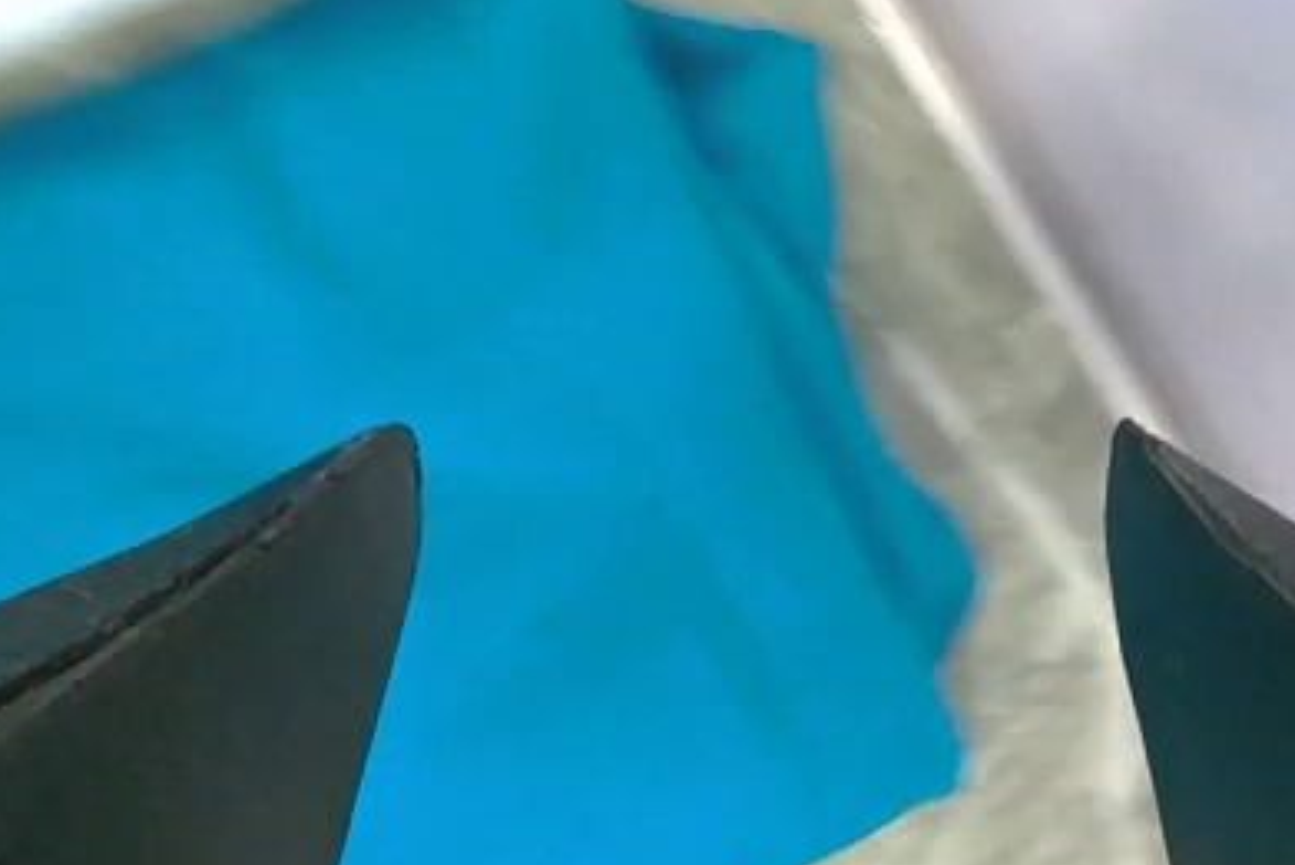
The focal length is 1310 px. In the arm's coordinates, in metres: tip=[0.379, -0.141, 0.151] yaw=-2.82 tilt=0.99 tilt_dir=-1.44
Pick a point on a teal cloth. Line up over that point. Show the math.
Teal cloth: at (505, 210)
Where the gripper would land: (611, 443)
Error right in the picture ≈ -0.024 m
Error up in the picture ≈ 0.051 m
Picture right, in the arm's axes = (cos(yaw), sin(yaw)) = (cos(-2.82), sin(-2.82)) = (-0.949, -0.316)
Picture up, in the arm's axes = (-sin(yaw), cos(yaw)) = (0.316, -0.949)
Move = error right * picture right + error up * picture up = -0.024 * (-0.949, -0.316) + 0.051 * (0.316, -0.949) = (0.039, -0.041) m
Target = tip + move = (0.379, -0.141) + (0.039, -0.041) = (0.418, -0.182) m
Distance to move = sqrt(0.039^2 + (-0.041)^2) = 0.057 m
Lined up before moving (within 0.02 m)? 0.057 >= 0.02, so no
